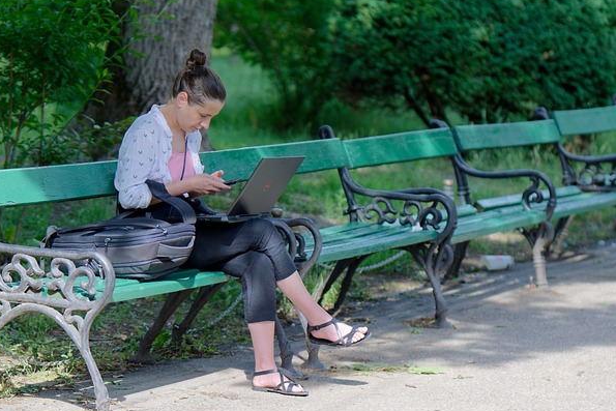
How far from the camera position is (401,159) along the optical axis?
38.8ft

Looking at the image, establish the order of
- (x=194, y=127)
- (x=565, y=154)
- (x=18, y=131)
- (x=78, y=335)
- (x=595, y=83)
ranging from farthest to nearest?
(x=595, y=83)
(x=565, y=154)
(x=18, y=131)
(x=194, y=127)
(x=78, y=335)

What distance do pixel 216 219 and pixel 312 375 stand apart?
1052mm

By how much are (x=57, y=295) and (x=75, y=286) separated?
210 mm

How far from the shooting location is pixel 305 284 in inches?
436

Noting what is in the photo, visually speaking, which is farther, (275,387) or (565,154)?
(565,154)

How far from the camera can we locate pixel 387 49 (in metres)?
18.0

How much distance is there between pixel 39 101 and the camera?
10.3m

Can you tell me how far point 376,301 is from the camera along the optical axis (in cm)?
1159

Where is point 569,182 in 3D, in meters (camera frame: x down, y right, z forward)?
(-0.18, 2.06, 14.77)

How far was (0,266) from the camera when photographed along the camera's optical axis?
415 inches

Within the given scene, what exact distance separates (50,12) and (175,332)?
180cm

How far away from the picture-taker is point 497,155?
62.8ft

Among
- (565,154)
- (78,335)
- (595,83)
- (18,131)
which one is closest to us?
(78,335)

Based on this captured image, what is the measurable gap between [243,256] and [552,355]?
205 cm

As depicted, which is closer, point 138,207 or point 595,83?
point 138,207

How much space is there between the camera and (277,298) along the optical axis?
10777 millimetres

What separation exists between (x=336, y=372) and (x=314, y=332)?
418 millimetres

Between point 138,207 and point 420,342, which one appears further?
point 420,342

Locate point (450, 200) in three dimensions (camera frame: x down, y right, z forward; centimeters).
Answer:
(-3, 79, 1037)

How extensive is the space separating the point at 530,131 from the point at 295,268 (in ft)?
20.4

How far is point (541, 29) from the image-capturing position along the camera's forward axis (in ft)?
59.2

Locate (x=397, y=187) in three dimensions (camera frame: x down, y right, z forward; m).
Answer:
(-0.15, 0.76, 16.13)
